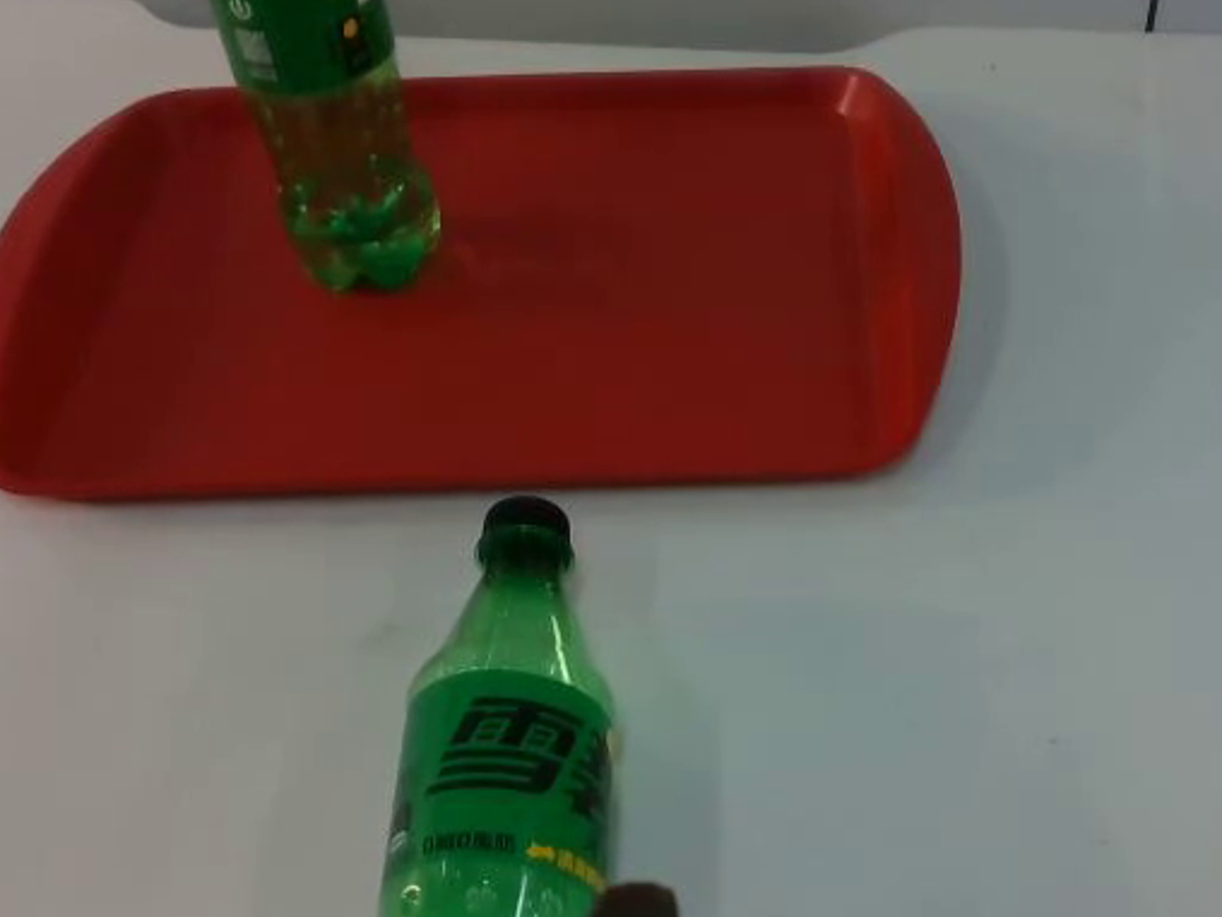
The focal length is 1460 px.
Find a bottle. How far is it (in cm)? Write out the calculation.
Position in the image: (306, 32)
Edge pixels: (264, 134), (401, 99)
Apparent size = √((401 - 264)² + (134 - 99)²) = 141 px
True size ≈ 5.3 cm
Depth = focal length · true size / apparent size = 1460 · 5.3 / 141 = 54.9 cm
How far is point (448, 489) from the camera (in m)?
0.538
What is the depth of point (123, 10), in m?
0.785
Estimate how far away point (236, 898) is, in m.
0.434
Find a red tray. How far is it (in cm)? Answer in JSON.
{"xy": [691, 280], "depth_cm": 61.0}
